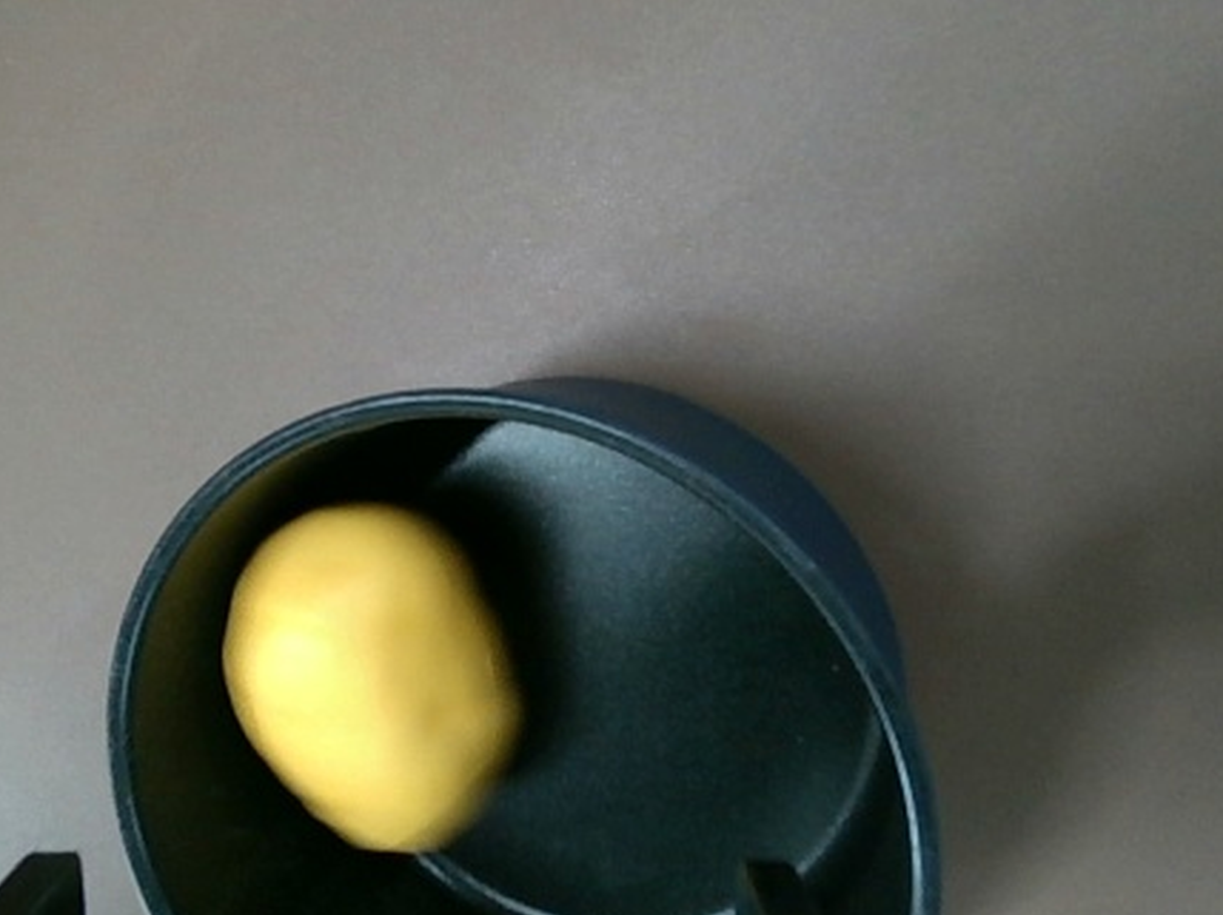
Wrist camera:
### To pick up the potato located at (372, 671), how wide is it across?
6.2 cm

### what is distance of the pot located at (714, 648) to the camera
26.7 cm

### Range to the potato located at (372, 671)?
24.0 cm

